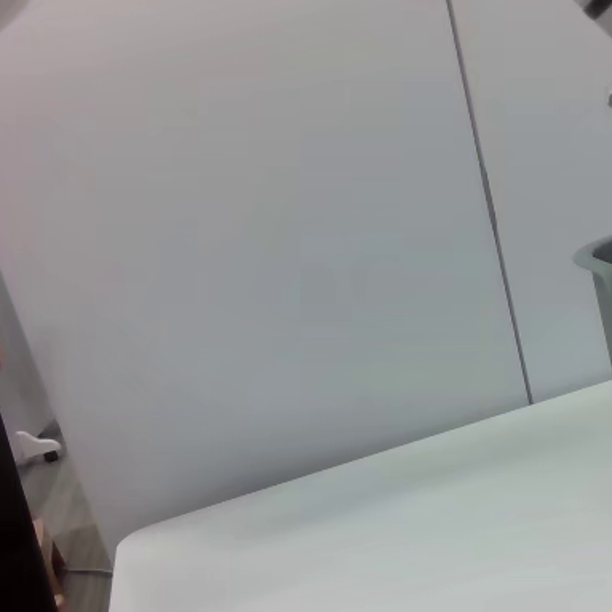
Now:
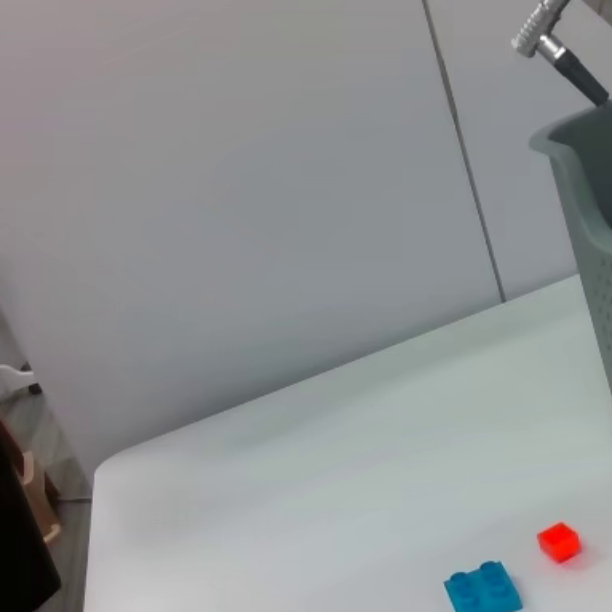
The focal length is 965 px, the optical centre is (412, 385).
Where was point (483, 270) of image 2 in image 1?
[512, 372]
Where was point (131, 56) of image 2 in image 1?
[192, 150]
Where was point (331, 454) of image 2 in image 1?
[355, 545]
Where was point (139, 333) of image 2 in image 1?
[173, 411]
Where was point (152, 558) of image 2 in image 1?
out of view
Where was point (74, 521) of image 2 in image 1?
[77, 593]
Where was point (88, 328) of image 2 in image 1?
[125, 404]
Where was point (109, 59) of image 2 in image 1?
[170, 151]
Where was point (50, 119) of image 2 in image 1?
[109, 203]
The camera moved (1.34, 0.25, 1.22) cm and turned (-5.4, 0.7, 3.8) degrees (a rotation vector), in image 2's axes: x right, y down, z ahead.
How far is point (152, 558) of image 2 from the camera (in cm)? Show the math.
Same point in image 1: out of view, so can't triangulate
Depth by eye ≈ 63.9 cm
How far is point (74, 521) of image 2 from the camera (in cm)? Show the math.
Same point in image 1: (77, 593)
Lens distortion: small
Corrected for the turn = (77, 593) rotated by (5.4, -0.7, -3.8) degrees = (81, 522)
Shift in x = 81 − 74 = 7 px, too small to triangulate
Depth by eye ≈ 257.8 cm
